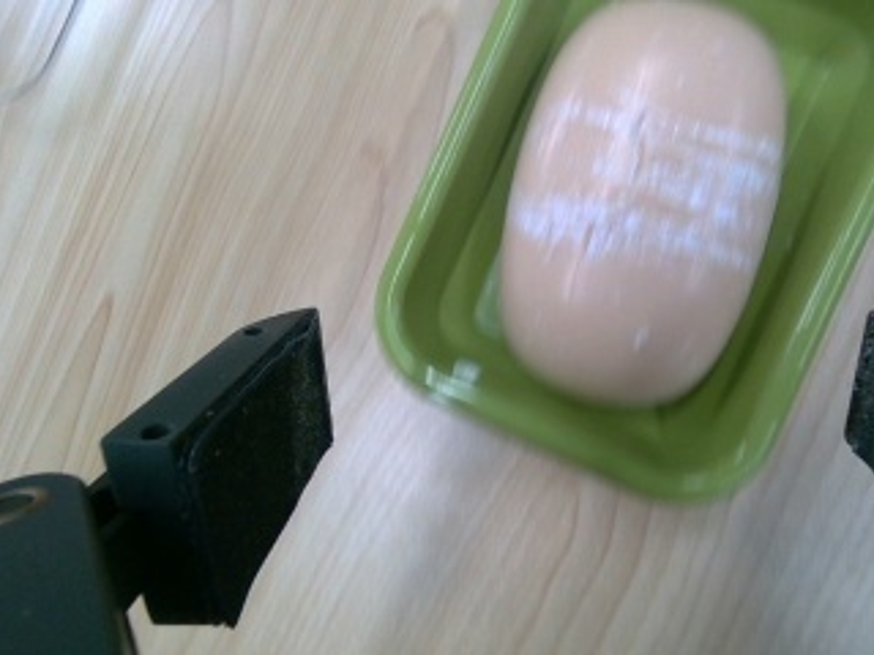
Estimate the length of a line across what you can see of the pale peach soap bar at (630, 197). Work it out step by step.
Actual span: about 5.4 cm
Opposite edges: (517, 172), (767, 229)
Span in pixels = sqrt((767 - 517)^2 + (229 - 172)^2) = 256 px
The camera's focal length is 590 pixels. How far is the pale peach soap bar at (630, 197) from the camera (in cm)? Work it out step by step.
Depth = focal length * actual span / span in pixels = 590 * 5.4 / 256 = 12.4 cm
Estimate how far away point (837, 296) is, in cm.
12.5
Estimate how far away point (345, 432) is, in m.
0.169
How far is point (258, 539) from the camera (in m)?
0.075
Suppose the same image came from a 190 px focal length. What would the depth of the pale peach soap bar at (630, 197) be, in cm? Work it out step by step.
Depth = focal length * actual span / span in pixels = 190 * 5.4 / 256 = 4.0 cm
